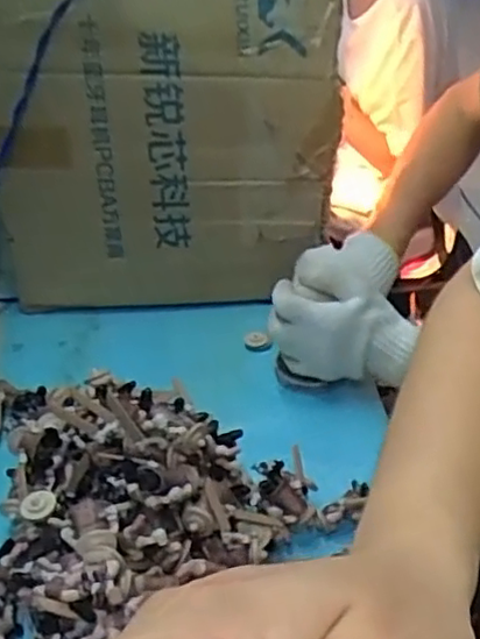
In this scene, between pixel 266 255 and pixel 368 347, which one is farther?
pixel 266 255

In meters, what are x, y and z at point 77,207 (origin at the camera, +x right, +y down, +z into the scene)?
(-0.171, -0.114, 0.870)

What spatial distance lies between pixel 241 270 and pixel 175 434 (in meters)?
0.375

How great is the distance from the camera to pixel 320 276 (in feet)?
2.551

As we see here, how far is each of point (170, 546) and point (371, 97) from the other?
1033 millimetres

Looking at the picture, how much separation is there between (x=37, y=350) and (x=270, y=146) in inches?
13.69

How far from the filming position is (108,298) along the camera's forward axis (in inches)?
37.37

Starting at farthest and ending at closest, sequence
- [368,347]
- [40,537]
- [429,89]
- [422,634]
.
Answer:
[429,89], [368,347], [40,537], [422,634]

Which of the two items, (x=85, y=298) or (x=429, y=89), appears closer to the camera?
(x=85, y=298)

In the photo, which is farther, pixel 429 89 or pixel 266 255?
pixel 429 89

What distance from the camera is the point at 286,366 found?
0.846 metres

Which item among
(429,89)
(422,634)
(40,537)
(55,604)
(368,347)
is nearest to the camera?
(422,634)

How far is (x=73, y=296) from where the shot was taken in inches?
36.99

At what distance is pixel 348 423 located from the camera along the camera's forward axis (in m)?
0.768

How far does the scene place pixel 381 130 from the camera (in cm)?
137.1

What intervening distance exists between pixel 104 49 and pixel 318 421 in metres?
0.420

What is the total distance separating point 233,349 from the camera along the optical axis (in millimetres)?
894

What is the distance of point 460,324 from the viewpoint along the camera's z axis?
0.337 meters

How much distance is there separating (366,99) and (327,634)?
133.1cm

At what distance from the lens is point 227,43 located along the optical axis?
831mm

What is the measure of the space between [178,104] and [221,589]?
73.4 centimetres

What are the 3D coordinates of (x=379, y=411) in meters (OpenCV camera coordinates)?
(0.146, 0.097, 0.768)

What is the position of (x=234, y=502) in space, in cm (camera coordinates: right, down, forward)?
(-0.5, 15.0, 60.0)
